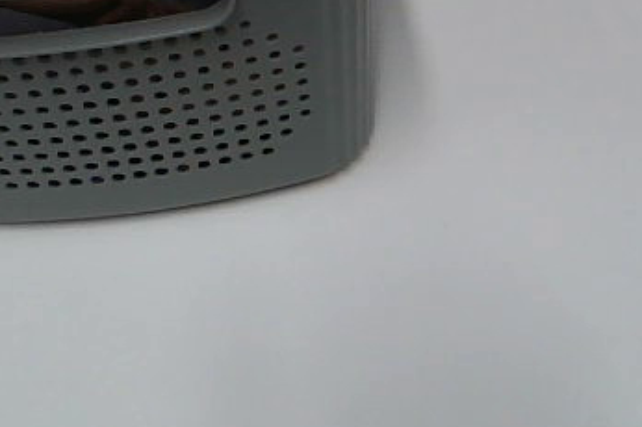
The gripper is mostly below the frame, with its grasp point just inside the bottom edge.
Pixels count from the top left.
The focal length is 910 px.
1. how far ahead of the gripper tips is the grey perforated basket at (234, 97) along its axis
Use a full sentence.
In the gripper's forward direction, the gap from the tips to the grey perforated basket at (234, 97) measures 28.6cm.
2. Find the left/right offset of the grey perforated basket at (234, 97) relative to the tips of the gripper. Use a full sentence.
Measured left/right from the fingertips, the grey perforated basket at (234, 97) sits 2.1cm to the left.
